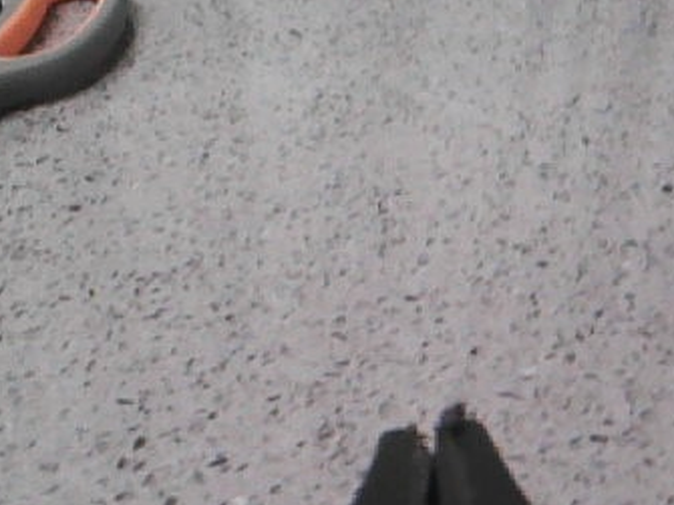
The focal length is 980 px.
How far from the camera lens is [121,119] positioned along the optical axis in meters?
0.273

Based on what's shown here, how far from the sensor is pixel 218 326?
0.676 feet

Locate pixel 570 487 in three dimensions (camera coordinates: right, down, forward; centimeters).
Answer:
(4.0, 4.1, 16.8)

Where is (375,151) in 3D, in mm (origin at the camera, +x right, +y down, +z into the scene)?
(10, -26, 256)

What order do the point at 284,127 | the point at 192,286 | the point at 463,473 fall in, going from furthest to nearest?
the point at 284,127 → the point at 192,286 → the point at 463,473

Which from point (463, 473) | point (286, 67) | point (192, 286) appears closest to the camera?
point (463, 473)

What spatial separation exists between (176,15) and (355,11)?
58 mm

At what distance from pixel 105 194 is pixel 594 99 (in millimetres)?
134

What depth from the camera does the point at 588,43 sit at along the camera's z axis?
29.9 cm

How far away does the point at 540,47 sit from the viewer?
0.977 feet

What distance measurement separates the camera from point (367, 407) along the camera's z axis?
7.32 inches

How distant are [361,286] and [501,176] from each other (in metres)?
0.054

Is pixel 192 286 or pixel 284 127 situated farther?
pixel 284 127

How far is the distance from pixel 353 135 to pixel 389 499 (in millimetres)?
177

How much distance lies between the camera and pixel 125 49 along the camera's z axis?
0.306 m

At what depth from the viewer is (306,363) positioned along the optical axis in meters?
0.196

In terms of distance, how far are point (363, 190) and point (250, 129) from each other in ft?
0.137

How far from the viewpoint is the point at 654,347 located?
0.194 m

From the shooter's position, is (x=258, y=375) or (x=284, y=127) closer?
(x=258, y=375)

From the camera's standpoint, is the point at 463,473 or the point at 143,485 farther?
the point at 143,485

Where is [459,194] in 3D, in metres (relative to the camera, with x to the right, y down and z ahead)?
(0.030, -0.014, 0.238)

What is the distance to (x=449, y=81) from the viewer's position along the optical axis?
0.928 ft

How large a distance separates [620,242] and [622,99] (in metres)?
0.067
